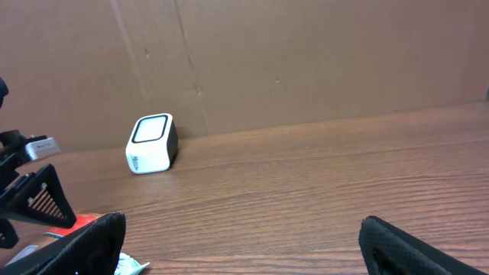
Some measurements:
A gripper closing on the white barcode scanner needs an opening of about 109 millimetres.
